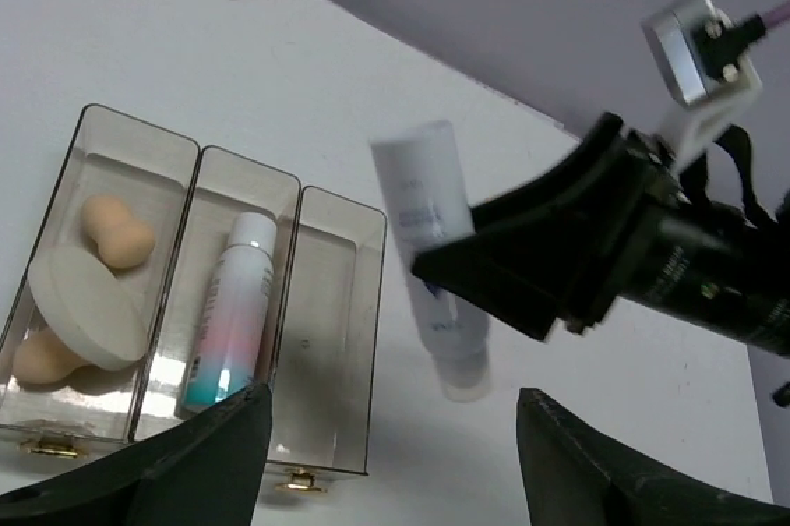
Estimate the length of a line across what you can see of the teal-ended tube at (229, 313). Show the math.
Physical span ≈ 4.4 cm
Edge pixels: (205, 307), (264, 323)
Span in pixels = √((264 − 205)² + (323 − 307)²) = 61 px
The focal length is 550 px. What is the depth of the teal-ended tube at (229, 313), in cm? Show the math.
Depth = focal length × physical span / span in pixels = 550 × 4.4 / 61 = 39.7 cm
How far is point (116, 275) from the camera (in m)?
0.406
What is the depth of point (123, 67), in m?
0.456
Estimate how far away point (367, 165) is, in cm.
56.0
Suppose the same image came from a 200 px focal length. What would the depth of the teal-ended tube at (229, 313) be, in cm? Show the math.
Depth = focal length × physical span / span in pixels = 200 × 4.4 / 61 = 14.4 cm
